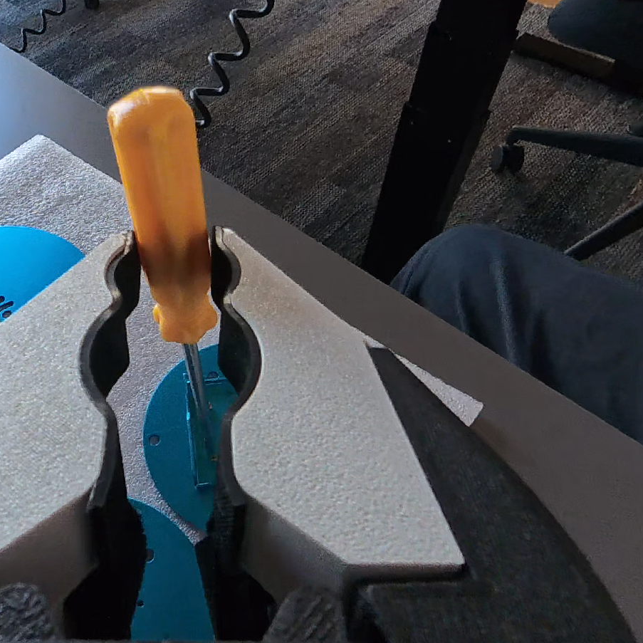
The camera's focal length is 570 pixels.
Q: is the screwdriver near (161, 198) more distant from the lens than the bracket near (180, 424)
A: No.
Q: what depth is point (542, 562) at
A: 7.3 cm.
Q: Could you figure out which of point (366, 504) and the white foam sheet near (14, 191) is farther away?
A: The white foam sheet near (14, 191).
